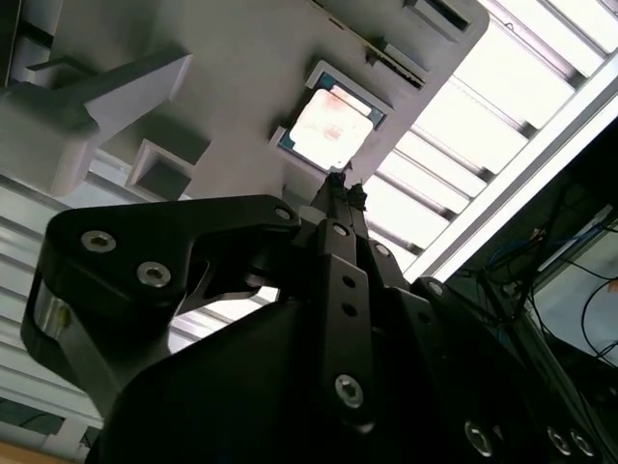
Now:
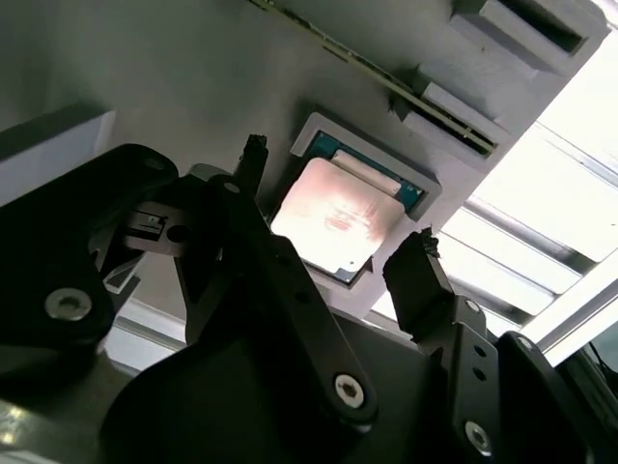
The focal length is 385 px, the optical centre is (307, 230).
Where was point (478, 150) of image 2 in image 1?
[415, 85]
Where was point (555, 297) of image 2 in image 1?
[471, 200]
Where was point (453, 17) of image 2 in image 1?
[403, 8]
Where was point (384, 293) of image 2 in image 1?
hidden
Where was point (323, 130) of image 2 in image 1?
[326, 71]
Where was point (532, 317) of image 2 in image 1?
[456, 215]
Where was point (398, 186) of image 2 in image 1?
[369, 110]
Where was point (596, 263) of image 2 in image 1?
[495, 175]
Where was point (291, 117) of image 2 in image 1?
[305, 64]
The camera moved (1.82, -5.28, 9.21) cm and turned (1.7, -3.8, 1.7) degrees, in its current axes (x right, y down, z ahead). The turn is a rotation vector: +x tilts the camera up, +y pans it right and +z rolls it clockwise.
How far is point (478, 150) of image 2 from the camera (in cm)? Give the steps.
Match in image 1: (415, 85)
Lens distortion: small
Without the rotation = (415, 85) rotated by (-1.7, 3.8, -1.7) degrees = (437, 92)
Disparity in y = 92 - 150 = -58 px
Pixels from centre = 92 - 230 = -138 px
Depth = (focal length * move down - pixels from centre * move ahead) / disparity = (385 * (-5.28) - (-138) * 9.21) / (-58) = (-2032.8 - (-1270.98)) / (-58) = -761.82 / (-58) = 13.1 cm
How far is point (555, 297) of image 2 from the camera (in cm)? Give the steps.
Match in image 1: (471, 200)
Lens distortion: small
Without the rotation = (471, 200) rotated by (-1.7, 3.8, -1.7) degrees = (501, 205)
Disparity in y = 205 - 297 = -92 px
Pixels from centre = 205 - 230 = -25 px
Depth = (focal length * move down - pixels from centre * move ahead) / disparity = (385 * (-5.28) - (-25) * 9.21) / (-92) = (-2032.8 - (-230.25)) / (-92) = -1802.55 / (-92) = 19.6 cm
